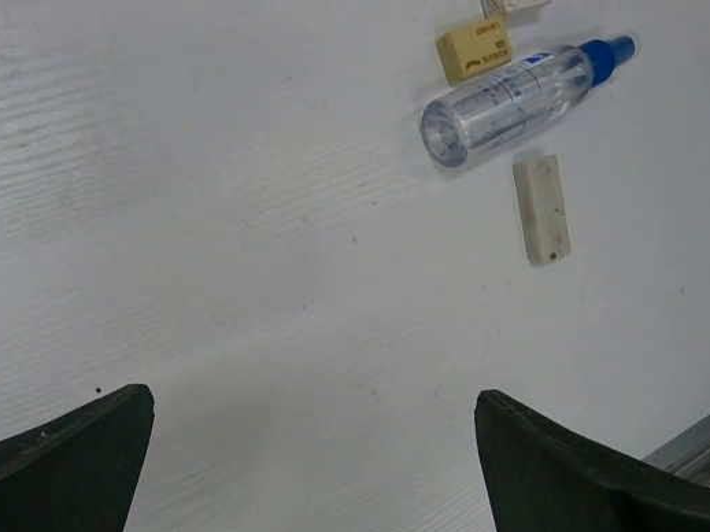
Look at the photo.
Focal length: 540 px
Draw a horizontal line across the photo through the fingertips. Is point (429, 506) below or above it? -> below
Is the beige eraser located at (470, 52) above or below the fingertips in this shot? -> above
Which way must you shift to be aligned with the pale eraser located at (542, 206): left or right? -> right
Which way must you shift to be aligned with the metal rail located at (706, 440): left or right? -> right
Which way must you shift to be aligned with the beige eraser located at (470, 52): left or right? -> right
